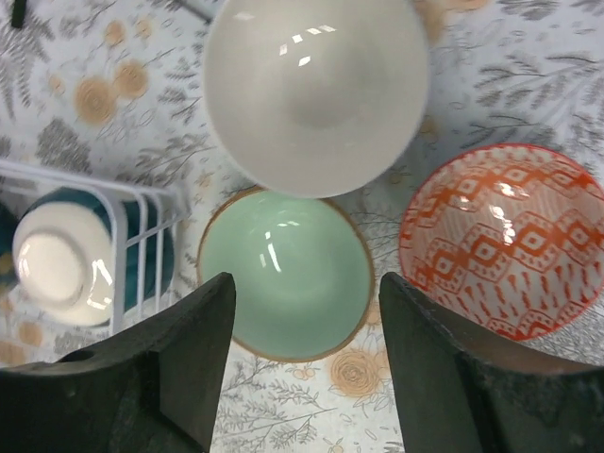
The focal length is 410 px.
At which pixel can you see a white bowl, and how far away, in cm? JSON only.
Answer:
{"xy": [315, 91], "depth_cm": 20.8}

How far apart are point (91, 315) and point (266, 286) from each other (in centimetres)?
12.5

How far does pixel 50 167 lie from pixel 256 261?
219 mm

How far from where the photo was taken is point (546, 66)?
257mm

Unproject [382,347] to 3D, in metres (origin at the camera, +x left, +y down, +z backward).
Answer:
(-0.065, 0.097, -0.323)

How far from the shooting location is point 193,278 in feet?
1.165

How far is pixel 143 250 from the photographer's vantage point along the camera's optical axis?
28.1 centimetres

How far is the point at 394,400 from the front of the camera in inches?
12.95

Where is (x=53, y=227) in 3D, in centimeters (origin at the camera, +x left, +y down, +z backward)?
(16.6, 0.1, -27.3)

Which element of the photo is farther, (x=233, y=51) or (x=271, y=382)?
(x=271, y=382)

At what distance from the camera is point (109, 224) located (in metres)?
0.279

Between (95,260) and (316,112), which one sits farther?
(95,260)

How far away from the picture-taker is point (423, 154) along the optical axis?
287 millimetres

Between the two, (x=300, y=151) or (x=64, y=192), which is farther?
(x=64, y=192)

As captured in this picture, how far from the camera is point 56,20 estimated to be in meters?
0.341

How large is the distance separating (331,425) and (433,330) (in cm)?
29.9

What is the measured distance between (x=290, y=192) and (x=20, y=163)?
0.295 meters

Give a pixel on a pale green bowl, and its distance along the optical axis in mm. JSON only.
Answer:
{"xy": [287, 274], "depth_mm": 312}

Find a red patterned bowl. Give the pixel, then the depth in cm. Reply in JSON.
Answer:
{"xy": [509, 240], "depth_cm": 27.3}

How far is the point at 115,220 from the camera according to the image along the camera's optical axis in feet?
0.739
